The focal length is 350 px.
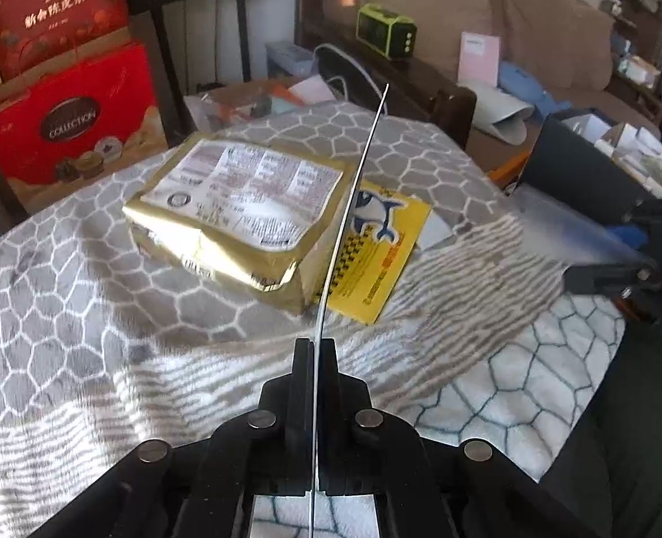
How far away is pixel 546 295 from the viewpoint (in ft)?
0.733

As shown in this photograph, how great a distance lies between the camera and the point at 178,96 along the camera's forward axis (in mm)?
769

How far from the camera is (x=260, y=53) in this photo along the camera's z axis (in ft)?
3.125

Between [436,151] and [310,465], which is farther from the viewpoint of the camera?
[436,151]

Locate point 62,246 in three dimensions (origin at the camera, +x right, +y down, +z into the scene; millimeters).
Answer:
(-220, -17, 226)

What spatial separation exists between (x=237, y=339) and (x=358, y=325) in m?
0.071

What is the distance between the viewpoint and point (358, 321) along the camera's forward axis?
205mm

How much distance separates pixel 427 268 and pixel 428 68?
51.7 centimetres

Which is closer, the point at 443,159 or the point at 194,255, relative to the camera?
the point at 194,255

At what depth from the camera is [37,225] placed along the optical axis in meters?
0.240

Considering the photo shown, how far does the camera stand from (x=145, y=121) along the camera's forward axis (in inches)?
20.74

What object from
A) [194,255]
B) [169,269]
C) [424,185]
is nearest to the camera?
[194,255]

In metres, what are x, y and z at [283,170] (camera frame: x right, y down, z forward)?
(-0.031, -0.065, 0.224)

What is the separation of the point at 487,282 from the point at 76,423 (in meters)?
0.282

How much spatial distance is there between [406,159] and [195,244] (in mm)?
217

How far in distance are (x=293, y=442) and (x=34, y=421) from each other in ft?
0.648

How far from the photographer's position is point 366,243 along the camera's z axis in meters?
0.246

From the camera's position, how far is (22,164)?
40.1 centimetres

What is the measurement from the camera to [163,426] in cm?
15.2

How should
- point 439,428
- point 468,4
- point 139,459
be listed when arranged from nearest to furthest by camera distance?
point 139,459 < point 439,428 < point 468,4

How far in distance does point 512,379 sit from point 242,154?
0.230 meters

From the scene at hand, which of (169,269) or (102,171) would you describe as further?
(102,171)

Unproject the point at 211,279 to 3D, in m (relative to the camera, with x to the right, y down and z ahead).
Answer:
(-0.071, 0.006, 0.200)
